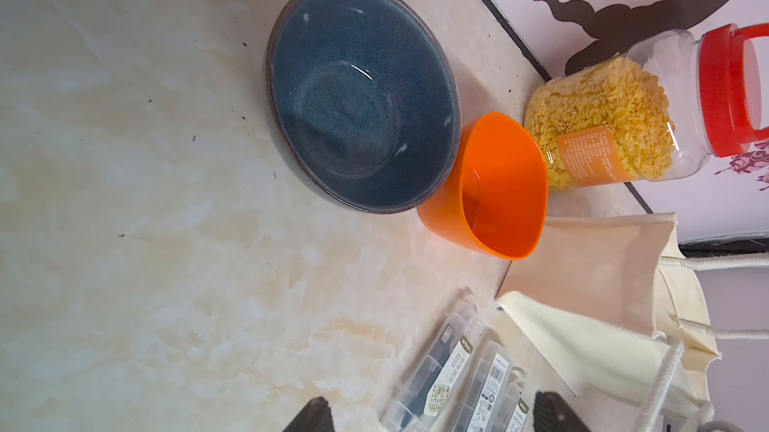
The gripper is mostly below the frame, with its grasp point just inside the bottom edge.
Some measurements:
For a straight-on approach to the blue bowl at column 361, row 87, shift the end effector 5.5 centimetres to the left and 6.3 centimetres up.
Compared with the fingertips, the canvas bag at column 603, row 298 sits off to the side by 15.7 centimetres to the right.
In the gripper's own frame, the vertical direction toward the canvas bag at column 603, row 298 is down.
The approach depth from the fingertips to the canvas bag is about 18.1 centimetres.
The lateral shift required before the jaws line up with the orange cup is 5.8 centimetres to the right.
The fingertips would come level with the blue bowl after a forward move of 22.4 centimetres.
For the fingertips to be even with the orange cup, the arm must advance 26.5 centimetres.
